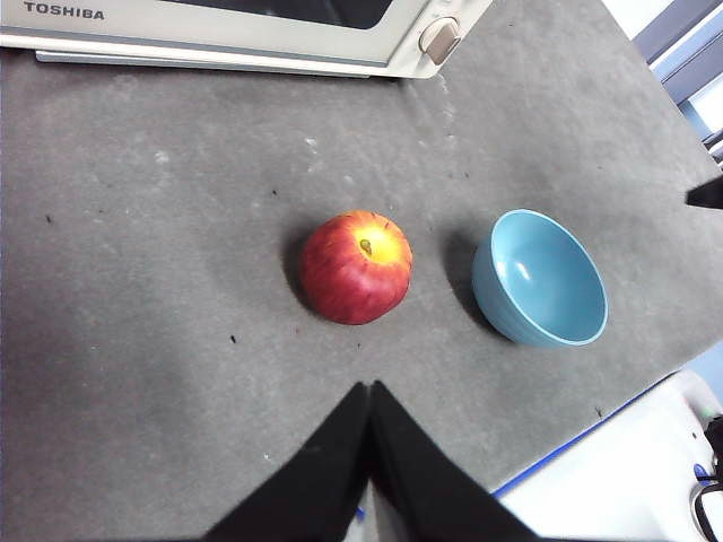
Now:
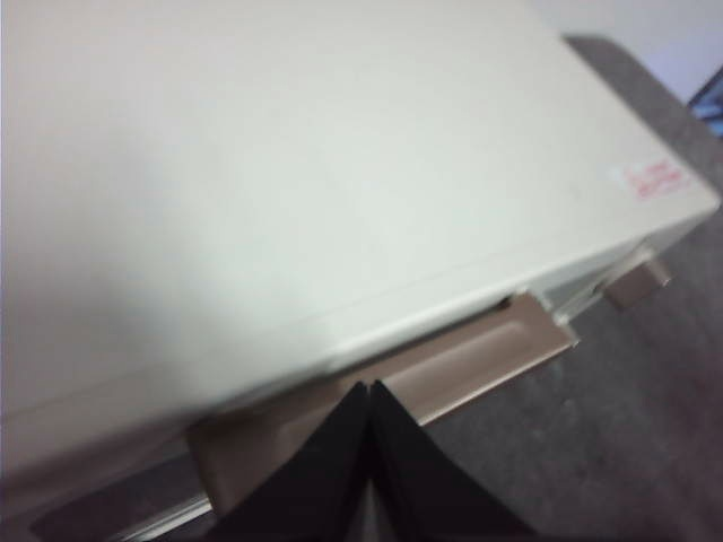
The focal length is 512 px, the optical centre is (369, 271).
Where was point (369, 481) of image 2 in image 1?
on the gripper
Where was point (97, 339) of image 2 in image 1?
out of view
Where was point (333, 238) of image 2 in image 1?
out of view
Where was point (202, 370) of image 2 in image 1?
out of view
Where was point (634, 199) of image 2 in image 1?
out of view
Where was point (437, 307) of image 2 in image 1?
out of view
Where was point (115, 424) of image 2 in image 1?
out of view
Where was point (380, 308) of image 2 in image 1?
out of view
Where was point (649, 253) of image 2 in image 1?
out of view
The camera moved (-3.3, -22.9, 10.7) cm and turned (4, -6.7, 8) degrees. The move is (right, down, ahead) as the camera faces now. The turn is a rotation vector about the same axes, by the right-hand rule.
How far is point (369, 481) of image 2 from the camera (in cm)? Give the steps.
Match in image 1: it moves with the camera, so can't triangulate
Depth by eye ~ 11.0 cm
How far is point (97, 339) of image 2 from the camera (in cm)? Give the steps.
Match in image 1: out of view, so can't triangulate
Depth by eye ~ 12.6 cm
